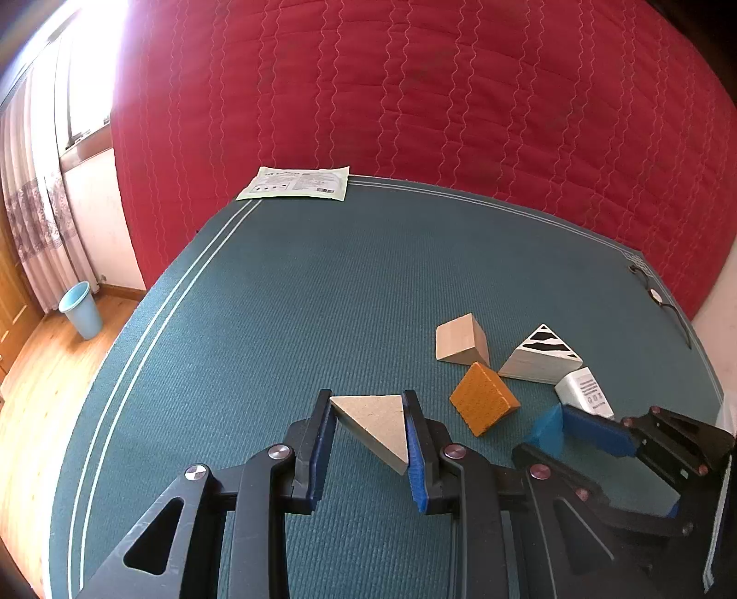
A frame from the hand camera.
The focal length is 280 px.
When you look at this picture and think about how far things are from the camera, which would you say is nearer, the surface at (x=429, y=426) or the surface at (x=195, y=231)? the surface at (x=429, y=426)
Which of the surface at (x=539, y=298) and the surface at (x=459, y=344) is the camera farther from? the surface at (x=539, y=298)
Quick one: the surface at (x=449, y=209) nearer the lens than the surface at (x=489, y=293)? no
